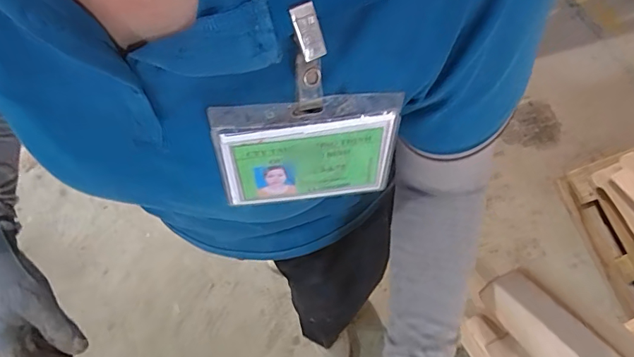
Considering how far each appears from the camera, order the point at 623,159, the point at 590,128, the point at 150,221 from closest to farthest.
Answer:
the point at 623,159 < the point at 150,221 < the point at 590,128

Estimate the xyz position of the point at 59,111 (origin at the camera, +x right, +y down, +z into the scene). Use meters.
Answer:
(-0.152, -0.040, 0.265)

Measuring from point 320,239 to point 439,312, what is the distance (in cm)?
17.1

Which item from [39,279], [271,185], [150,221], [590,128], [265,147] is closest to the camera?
[265,147]

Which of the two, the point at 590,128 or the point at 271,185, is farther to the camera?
the point at 590,128

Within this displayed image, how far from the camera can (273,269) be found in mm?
1353

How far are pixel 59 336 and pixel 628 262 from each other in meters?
1.436

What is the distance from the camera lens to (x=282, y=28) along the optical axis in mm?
189

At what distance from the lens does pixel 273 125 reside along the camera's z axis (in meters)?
0.230

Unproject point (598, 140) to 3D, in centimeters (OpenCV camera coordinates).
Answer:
(95.6, -13.1, 152.2)

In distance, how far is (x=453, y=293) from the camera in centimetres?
33.8

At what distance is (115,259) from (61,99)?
121.4 cm

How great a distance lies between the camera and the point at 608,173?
1.200 meters

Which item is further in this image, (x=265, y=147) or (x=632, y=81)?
(x=632, y=81)

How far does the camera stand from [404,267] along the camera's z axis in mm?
362

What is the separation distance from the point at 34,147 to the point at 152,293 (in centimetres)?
113.5

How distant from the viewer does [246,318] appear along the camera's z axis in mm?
1315

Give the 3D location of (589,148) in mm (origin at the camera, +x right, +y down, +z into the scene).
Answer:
(925, -102, 1518)

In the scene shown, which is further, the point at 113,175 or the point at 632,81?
the point at 632,81

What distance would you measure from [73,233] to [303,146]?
1.326 metres

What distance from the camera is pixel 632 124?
59.95 inches

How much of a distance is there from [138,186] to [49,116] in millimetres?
65

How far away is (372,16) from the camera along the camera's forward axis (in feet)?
0.641
